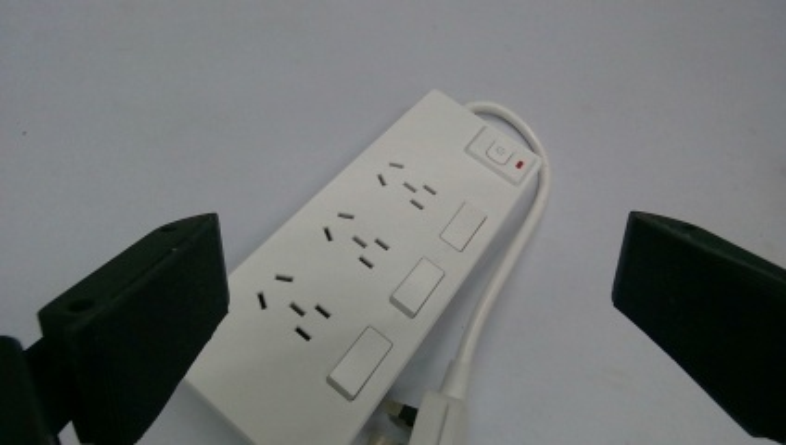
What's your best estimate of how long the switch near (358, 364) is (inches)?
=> 1.1 inches
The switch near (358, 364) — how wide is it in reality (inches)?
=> 0.5 inches
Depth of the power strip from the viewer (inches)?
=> 7.2 inches
